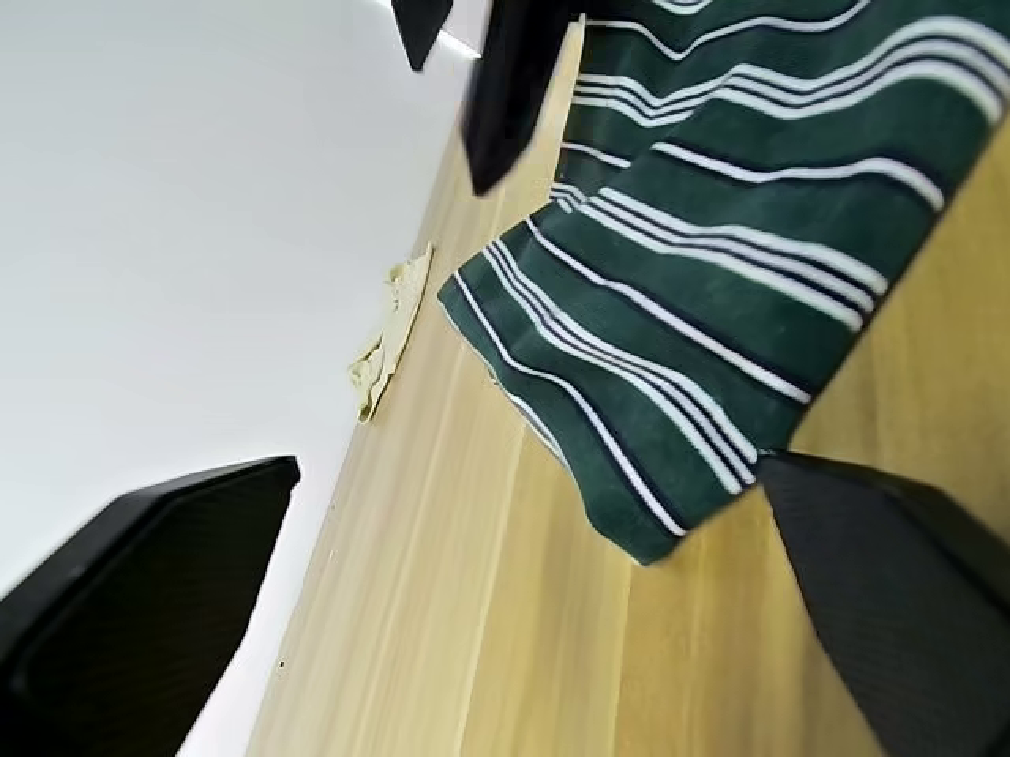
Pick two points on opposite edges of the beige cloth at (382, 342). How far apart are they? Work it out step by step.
True size ≈ 20.1 cm
Opposite edges: (358, 401), (419, 256)
Size in the image = √((419 - 358)² + (401 - 256)²) = 157 px
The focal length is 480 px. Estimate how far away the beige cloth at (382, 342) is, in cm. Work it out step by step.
Distance from the camera = focal length · true size / size in the image = 480 · 20.1 / 157 = 61.5 cm
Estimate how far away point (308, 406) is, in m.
0.627
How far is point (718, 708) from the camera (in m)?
0.101
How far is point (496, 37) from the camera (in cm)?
15.4
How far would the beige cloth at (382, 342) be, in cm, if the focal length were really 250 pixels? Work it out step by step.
Distance from the camera = focal length · true size / size in the image = 250 · 20.1 / 157 = 32.0 cm
